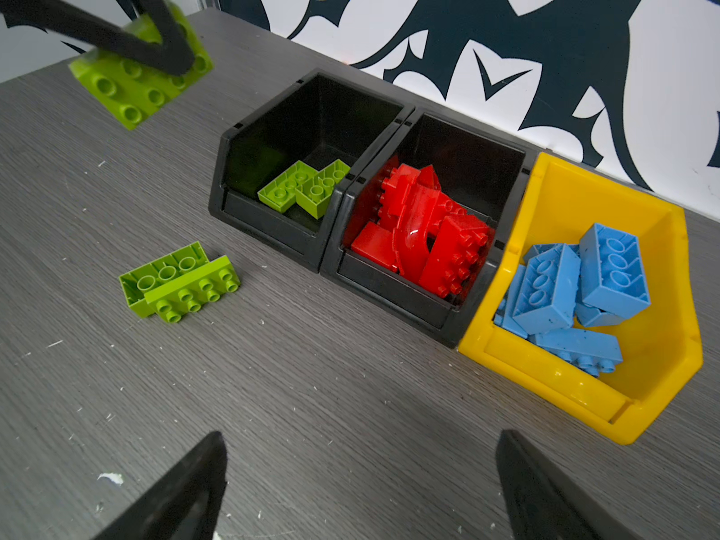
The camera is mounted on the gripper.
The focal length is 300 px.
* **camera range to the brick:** 154 mm
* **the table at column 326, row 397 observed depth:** 226 mm
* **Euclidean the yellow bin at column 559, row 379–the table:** 161 mm
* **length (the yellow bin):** 179 mm
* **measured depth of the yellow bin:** 198 mm
